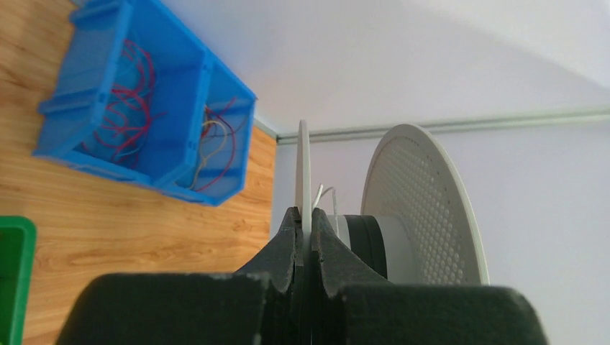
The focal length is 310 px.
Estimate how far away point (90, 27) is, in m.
0.405
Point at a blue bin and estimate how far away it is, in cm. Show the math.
Pixel: (196, 83)
Opposite edges: (60, 69), (252, 123)
Span in pixels = √((252 - 60)² + (123 - 69)²) = 199 px
Real span ≈ 31.2 cm
Depth = focal length · real span / span in pixels = 310 · 31.2 / 199 = 48.6 cm
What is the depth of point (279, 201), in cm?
100.7
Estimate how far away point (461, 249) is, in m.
0.120
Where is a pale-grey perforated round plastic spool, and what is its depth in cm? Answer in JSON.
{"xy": [413, 187], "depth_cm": 15.9}
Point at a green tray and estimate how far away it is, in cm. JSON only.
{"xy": [18, 229], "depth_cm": 31.3}
